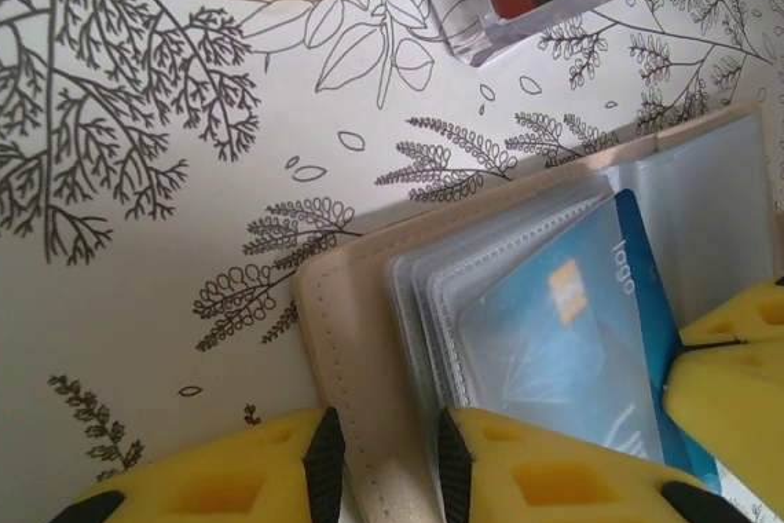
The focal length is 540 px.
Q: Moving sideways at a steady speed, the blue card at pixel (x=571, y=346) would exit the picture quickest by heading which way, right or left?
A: Right
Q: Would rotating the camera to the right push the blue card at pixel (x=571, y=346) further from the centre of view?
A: No
